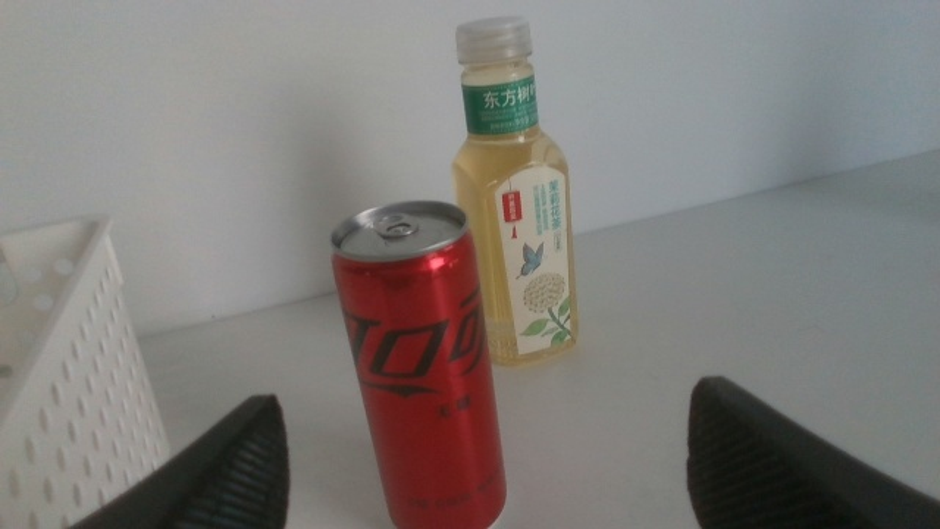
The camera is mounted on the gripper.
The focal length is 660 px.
<question>Up-down offset from the TCP line to the white dustbin, per the wrist camera, in centimetres? Digits only. Count up as positive.</question>
<answer>-7.1</answer>
<question>Hey, is the hand aimed at the bottle to within about 0.9 centimeters?</question>
<answer>no</answer>
<question>Which way is the white dustbin, left or right of the gripper jaws?</question>
<answer>left</answer>
<question>Find: distance between gripper tips and the can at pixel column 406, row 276. Report lengths in centimetres. Digits only.</question>
<answer>12.1</answer>
<question>From the fingertips, how far forward (along the gripper axis) is the bottle, in centimetres? Digits only.</question>
<answer>25.3</answer>
